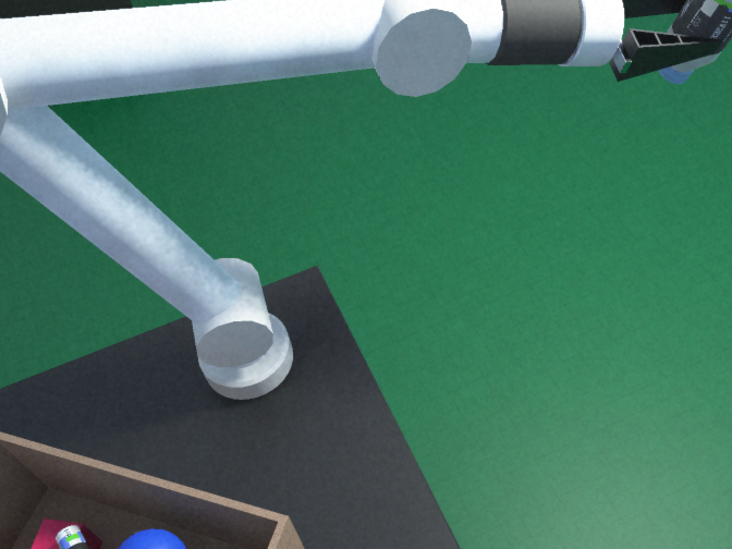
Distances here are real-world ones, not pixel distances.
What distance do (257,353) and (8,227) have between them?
1418 millimetres

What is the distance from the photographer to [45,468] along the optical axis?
73.4 cm

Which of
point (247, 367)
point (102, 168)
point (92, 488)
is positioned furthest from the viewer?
point (247, 367)

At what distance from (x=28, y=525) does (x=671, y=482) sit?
108.4cm

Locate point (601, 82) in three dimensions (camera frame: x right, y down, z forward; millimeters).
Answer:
(652, -532, 2064)

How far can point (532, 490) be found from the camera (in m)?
1.377

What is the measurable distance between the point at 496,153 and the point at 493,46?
135.4cm

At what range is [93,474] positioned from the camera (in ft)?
2.273

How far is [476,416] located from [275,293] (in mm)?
695

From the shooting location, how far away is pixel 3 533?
2.427 feet

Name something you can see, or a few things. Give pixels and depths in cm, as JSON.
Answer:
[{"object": "bottle", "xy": [707, 26], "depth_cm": 64.4}]

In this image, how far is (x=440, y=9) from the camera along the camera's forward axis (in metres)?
0.556

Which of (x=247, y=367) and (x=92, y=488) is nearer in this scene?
(x=92, y=488)

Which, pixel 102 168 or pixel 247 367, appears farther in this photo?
pixel 247 367

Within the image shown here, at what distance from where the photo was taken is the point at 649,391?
1.476 m

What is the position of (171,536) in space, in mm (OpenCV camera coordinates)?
(-167, 225, 650)

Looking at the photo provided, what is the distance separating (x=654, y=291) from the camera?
63.80 inches

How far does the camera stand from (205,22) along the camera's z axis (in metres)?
0.535
